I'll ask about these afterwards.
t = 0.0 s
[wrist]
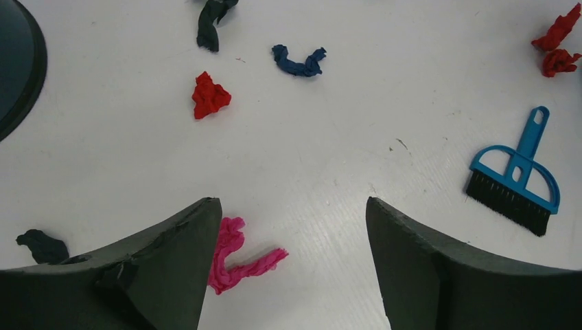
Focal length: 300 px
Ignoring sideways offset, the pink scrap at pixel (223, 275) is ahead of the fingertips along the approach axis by 2.0 centimeters.
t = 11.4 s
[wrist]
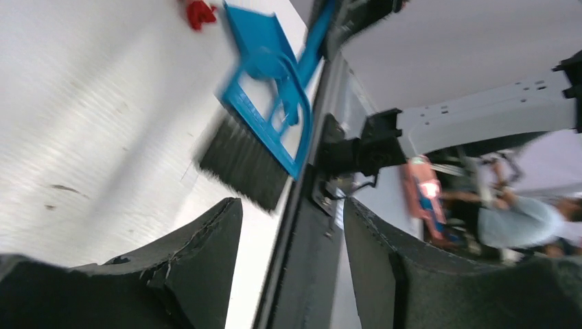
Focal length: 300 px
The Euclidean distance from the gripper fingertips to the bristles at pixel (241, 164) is 3.4 centimeters.
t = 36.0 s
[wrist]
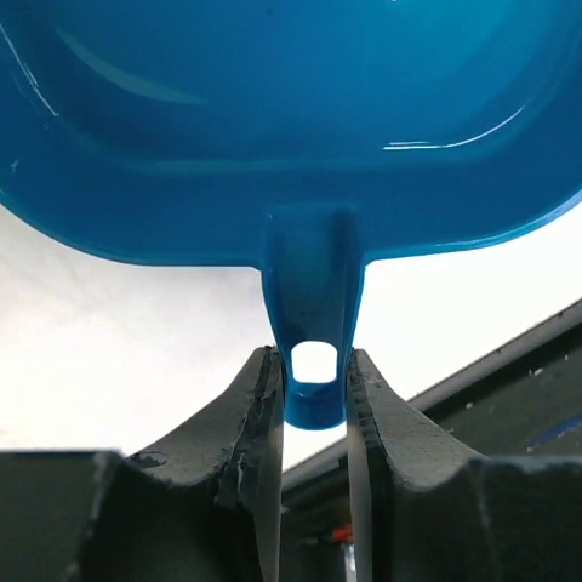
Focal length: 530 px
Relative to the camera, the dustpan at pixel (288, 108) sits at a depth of 12.8 centimeters.
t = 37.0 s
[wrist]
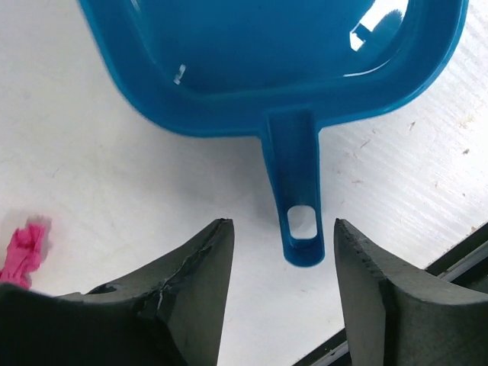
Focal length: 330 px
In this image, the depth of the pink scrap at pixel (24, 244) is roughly 17.2 centimeters.
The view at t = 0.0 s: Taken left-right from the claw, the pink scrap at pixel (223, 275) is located 7.2 centimeters to the left.
